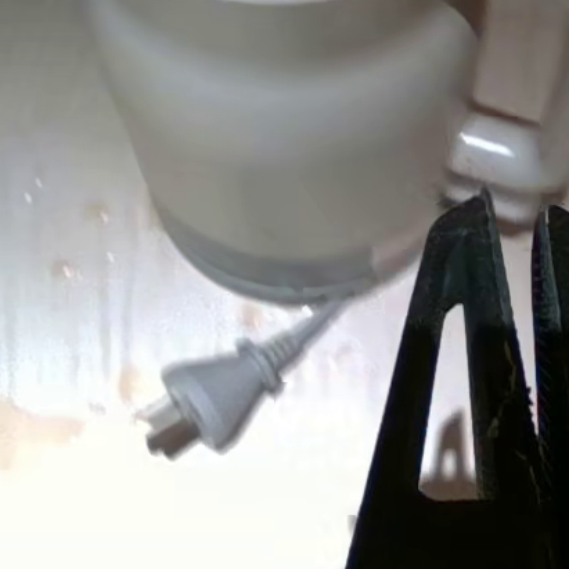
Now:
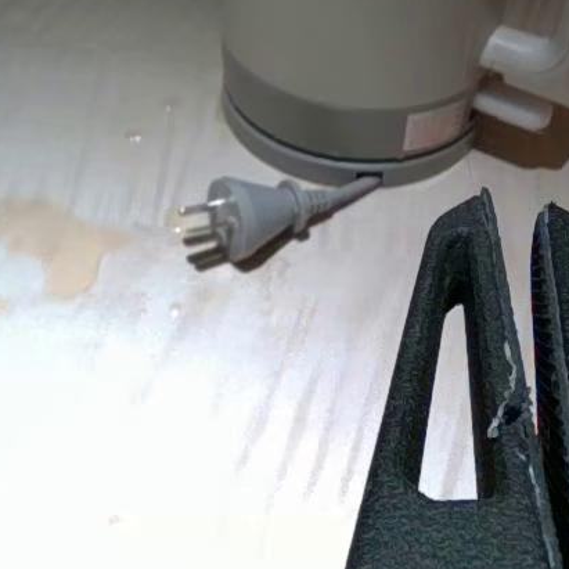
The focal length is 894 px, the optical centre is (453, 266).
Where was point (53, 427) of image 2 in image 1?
out of view
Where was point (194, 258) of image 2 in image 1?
[164, 440]
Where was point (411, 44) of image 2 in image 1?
[372, 202]
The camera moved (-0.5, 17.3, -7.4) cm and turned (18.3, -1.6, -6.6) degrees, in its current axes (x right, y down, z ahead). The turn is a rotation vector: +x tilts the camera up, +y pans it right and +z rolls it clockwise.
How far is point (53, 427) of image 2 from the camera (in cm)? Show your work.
Same point in image 1: out of view, so can't triangulate
Depth ≈ 33.7 cm
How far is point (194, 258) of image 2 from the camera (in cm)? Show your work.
Same point in image 1: (164, 440)
Lens distortion: small
Corrected for the turn = (164, 440) rotated by (-18.3, 1.6, 6.6) degrees = (122, 725)
Disparity in y = 725 - 258 = 467 px
Pixels from centre = 725 - 266 = 459 px
Depth = (focal length · move down - pixels from centre · move ahead) / disparity = (894 · 17.3 - 459 · (-7.4)) / 467 = (15466.2 - (-3396.6)) / 467 = 18862.8 / 467 = 40.4 cm
